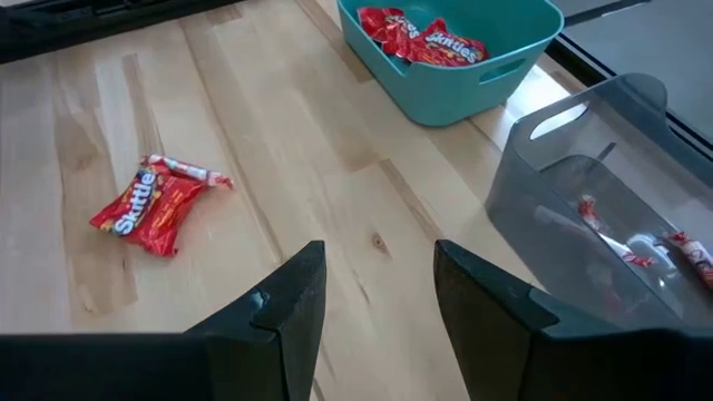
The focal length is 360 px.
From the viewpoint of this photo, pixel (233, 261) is 27 cm away.
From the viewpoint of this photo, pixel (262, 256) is 27 cm away.
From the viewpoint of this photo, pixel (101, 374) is 3 cm away.
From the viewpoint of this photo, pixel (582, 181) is 30 cm away.
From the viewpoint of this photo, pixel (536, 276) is 26 cm away.
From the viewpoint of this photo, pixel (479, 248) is 27 cm away.
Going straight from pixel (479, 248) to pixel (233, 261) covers 18 cm.
